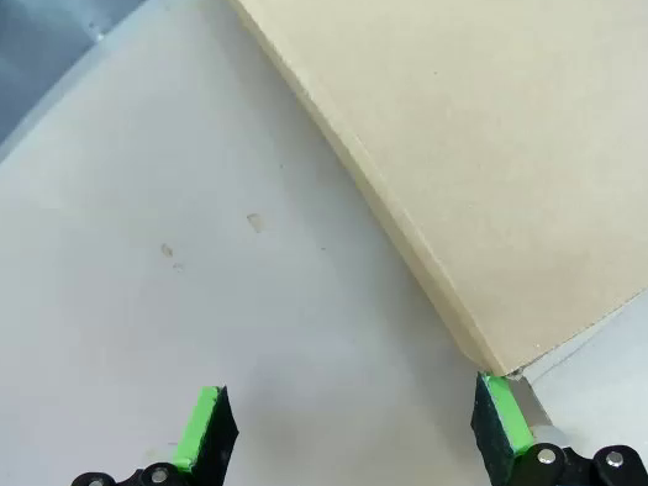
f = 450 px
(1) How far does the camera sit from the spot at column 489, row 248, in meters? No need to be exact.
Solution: Looks like 0.12m.
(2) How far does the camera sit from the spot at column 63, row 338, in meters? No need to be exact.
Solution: Looks like 0.27m.
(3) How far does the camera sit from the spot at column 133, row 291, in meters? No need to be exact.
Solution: Looks like 0.26m.
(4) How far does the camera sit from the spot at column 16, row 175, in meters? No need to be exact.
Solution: Looks like 0.30m.
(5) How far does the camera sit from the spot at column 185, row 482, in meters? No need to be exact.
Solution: Looks like 0.09m.
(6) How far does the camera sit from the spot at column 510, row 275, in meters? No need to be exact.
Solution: Looks like 0.12m.
